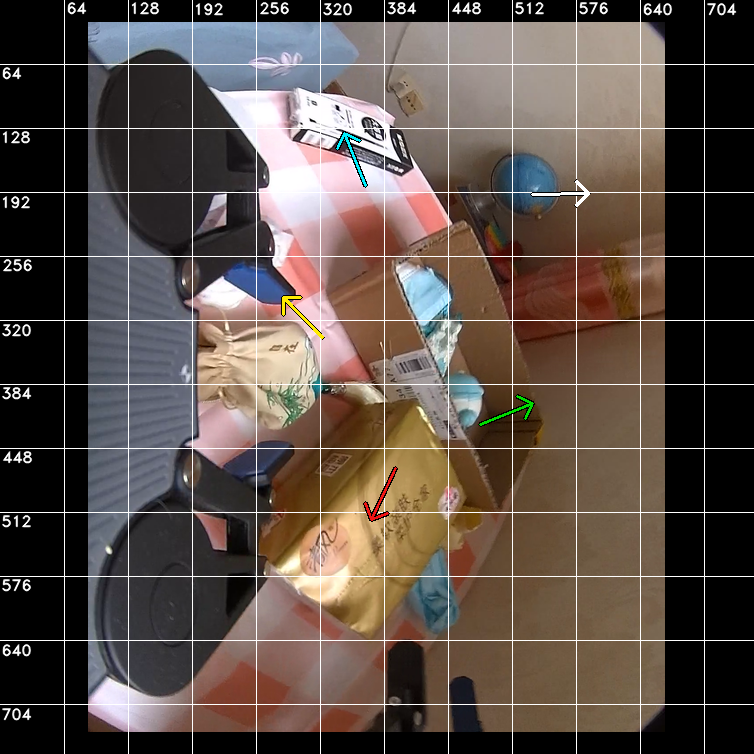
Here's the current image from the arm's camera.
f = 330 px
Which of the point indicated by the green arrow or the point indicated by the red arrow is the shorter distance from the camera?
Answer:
point indicated by the red arrow
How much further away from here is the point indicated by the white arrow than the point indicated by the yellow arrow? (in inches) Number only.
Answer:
25.6
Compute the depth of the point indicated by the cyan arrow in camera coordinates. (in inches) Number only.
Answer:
10.3
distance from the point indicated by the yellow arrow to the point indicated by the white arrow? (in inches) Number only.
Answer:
45.1
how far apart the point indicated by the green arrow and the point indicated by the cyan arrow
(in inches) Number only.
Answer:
13.4
